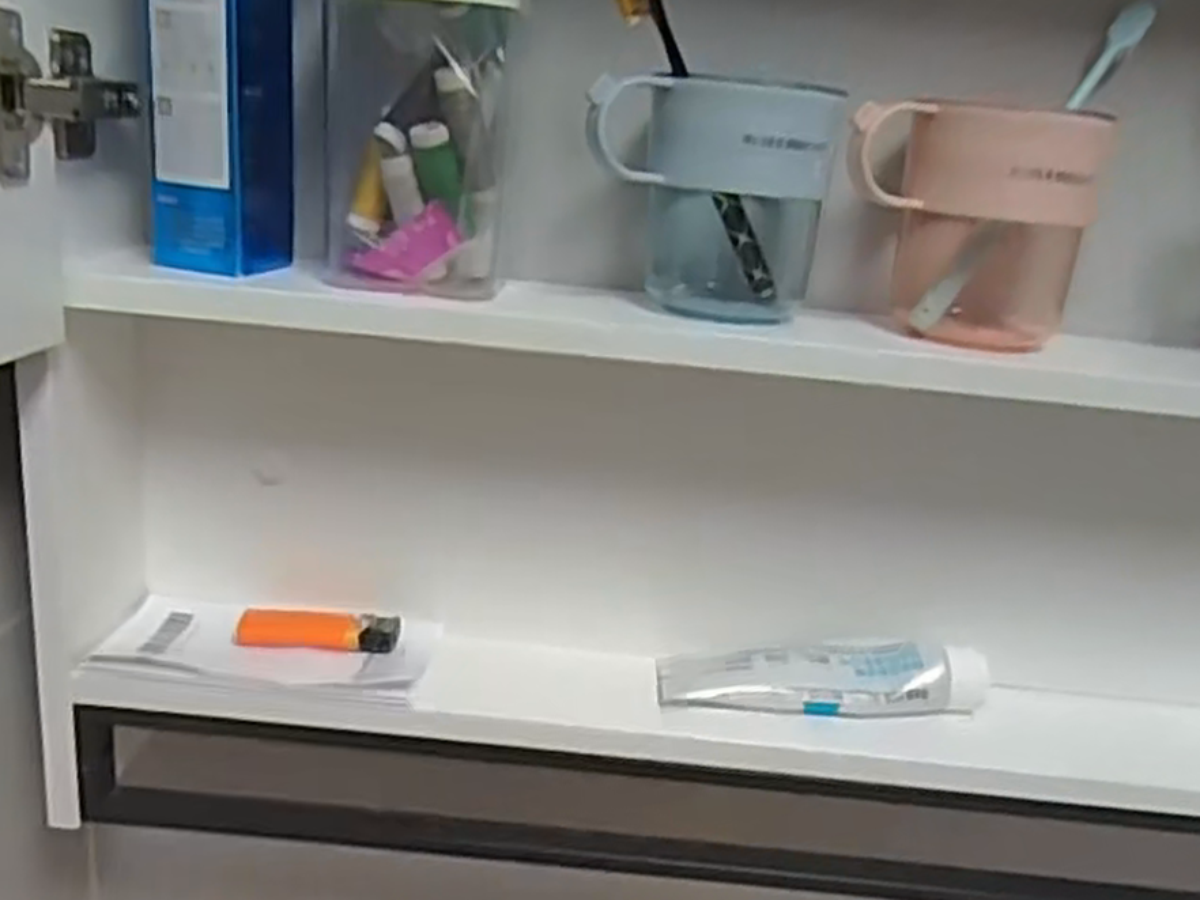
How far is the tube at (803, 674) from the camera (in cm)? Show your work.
Edges: (656, 678), (989, 678)
True size ≈ 17.0 cm
Size in the image = 989 − 656 = 333 px
Focal length ≈ 1060 px
Depth = focal length × true size ÷ size in the image = 1060 × 17.0 ÷ 333 = 54.1 cm
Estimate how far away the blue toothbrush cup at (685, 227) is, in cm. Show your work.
Edges: (585, 132), (841, 132)
True size ≈ 11.6 cm
Size in the image = 841 − 585 = 256 px
Depth = focal length × true size ÷ size in the image = 1060 × 11.6 ÷ 256 = 48.0 cm
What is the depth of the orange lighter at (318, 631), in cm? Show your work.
Edges: (236, 625), (400, 634)
True size ≈ 8.5 cm
Size in the image = √((400 − 236)² + (634 − 625)²) = 164 px
Depth = focal length × true size ÷ size in the image = 1060 × 8.5 ÷ 164 = 54.9 cm
